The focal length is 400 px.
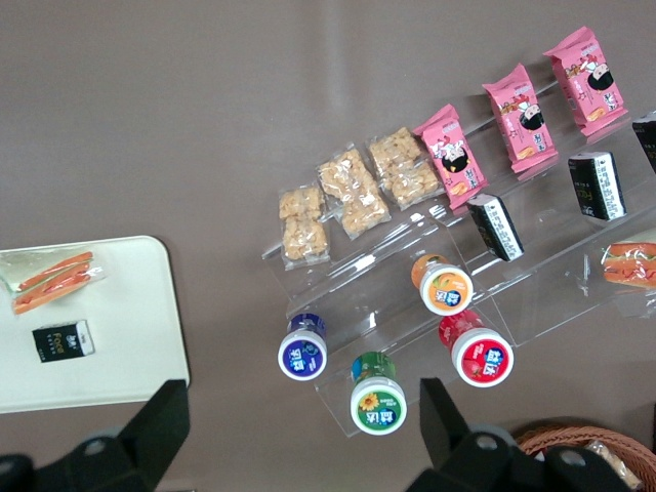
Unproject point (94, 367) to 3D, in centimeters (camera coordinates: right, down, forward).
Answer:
(-38.6, 19.7, 63.6)

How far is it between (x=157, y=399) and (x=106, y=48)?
0.61m

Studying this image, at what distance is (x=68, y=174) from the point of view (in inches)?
23.22

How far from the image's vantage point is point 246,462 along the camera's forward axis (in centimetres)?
65.9

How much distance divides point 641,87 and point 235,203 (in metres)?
0.60

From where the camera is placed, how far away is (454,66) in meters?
0.55

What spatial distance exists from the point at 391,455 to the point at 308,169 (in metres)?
0.48

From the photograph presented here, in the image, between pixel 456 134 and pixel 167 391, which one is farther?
pixel 456 134

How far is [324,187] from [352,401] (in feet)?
0.97

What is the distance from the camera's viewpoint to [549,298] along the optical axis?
1.954 ft

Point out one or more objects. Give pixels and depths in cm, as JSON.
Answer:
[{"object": "blue-lidded bottle", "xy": [302, 354], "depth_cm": 44.3}, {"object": "red-lidded bottle", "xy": [480, 359], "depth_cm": 37.4}, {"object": "green gum", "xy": [378, 402], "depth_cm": 38.7}, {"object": "orange-lidded bottle", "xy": [443, 286], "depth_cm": 42.9}]

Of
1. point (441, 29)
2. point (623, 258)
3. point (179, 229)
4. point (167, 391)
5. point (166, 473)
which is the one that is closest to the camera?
point (167, 391)

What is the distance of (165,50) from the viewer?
55.8 cm

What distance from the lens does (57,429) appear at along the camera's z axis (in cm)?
65.8

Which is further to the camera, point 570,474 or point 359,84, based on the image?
point 359,84

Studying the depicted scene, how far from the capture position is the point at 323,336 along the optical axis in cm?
48.0

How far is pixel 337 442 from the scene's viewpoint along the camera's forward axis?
0.65 metres

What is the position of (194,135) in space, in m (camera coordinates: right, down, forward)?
(-0.202, -0.162, 0.576)
